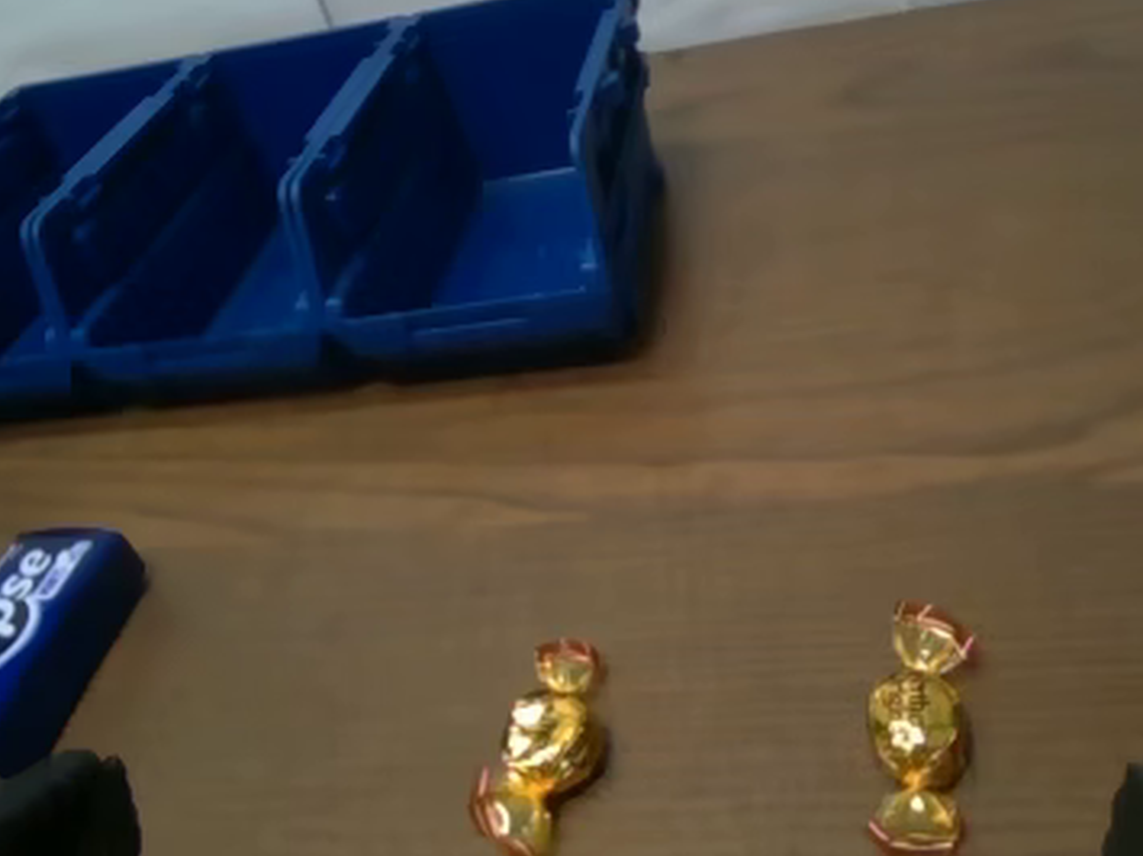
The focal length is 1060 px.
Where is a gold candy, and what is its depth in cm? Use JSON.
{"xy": [555, 741], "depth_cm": 24.2}
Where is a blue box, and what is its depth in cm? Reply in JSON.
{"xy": [4, 674], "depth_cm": 28.0}
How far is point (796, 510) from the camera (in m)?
0.297
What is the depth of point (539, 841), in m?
0.233
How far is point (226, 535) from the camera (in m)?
0.342
